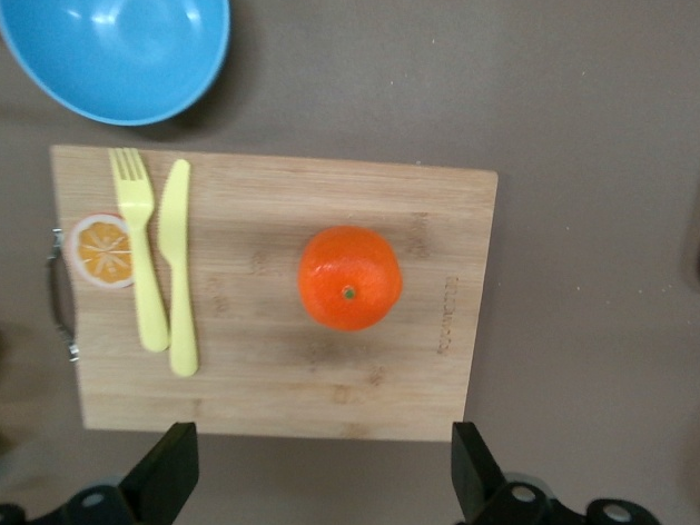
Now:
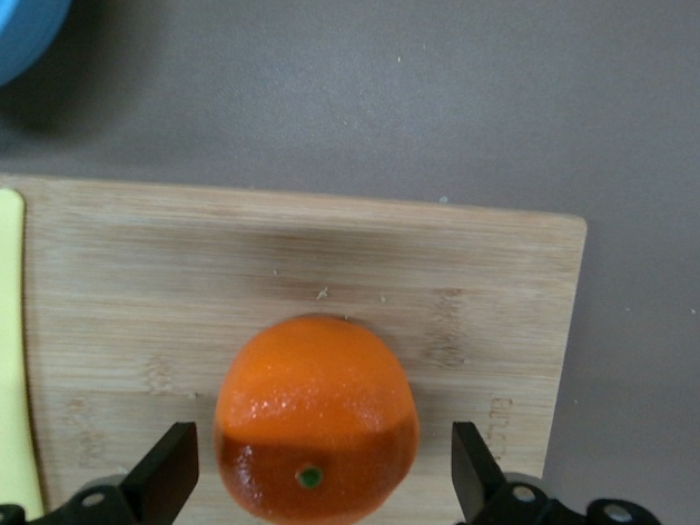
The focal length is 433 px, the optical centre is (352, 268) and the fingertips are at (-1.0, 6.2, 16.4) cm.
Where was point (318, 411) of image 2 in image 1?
[352, 265]
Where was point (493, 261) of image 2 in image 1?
[445, 197]
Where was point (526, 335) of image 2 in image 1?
[465, 239]
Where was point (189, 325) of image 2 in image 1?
[276, 234]
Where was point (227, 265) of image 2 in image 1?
[298, 200]
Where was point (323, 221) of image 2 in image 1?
[350, 175]
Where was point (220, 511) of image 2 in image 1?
[291, 344]
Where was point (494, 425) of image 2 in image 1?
[448, 293]
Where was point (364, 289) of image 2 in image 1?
[373, 213]
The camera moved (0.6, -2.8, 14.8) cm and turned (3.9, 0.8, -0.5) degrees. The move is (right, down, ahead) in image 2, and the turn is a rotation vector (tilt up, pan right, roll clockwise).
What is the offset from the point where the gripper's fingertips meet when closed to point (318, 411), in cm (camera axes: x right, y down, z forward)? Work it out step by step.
Same point in image 1: (352, 265)
Lens distortion: small
With the camera's turn undone = (352, 265) rotated by (-3.9, -0.8, 0.5) degrees = (346, 294)
Disparity in y = 294 - 411 = -117 px
Pixels from centre = 294 - 268 = 26 px
Depth = (focal length * move down - pixels from centre * move ahead) / disparity = (433 * (-2.8) - 26 * 14.8) / (-117) = (-1212.4 - 384.8) / (-117) = -1597.2 / (-117) = 13.7 cm
Right of the camera = (x - centre x) * depth / focal length = (318 - 352) * 13.7 / 433 = -1.1 cm
Down from the camera = (y - centre y) * depth / focal length = (411 - 268) * 13.7 / 433 = 4.5 cm
From the fingertips = (right, down, depth) - fingertips = (-1.1, 4.5, 13.7) - (-1.0, 6.2, 16.4) = (-0.1, -1.7, -2.7) cm
Is that point where the fingertips would close? no
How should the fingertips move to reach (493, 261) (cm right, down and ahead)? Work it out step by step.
Same point in image 1: (445, 197)
Lens distortion: small
With the camera's turn undone = (445, 197) rotated by (-3.9, -0.8, 0.5) degrees = (438, 228)
Disparity in x = 438 - 493 = -55 px
Pixels from centre = 438 - 352 = 86 px
Depth = (focal length * move right - pixels from centre * move ahead) / disparity = (433 * 0.6 - 86 * 14.8) / (-55) = (259.8 - 1272.8) / (-55) = -1013 / (-55) = 18.4 cm
Right of the camera = (x - centre x) * depth / focal length = (493 - 352) * 18.4 / 433 = 6.0 cm
Down from the camera = (y - centre y) * depth / focal length = (261 - 268) * 18.4 / 433 = -0.3 cm
From the fingertips = (right, down, depth) - fingertips = (6.0, -0.3, 18.4) - (-1.0, 6.2, 16.4) = (7.0, -6.5, 2.0) cm
Is that point where the fingertips would close? no
